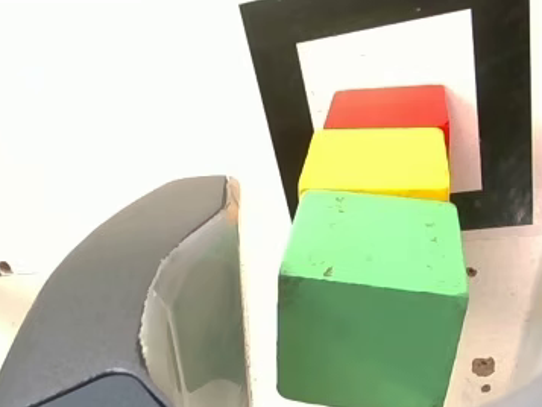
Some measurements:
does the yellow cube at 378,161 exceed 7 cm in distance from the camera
Yes

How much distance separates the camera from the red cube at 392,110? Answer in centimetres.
20.8 cm

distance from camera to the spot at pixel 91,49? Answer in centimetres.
24.2 cm

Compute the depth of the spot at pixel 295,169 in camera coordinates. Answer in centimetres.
25.2 cm

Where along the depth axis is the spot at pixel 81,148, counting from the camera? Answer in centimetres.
26.7 cm

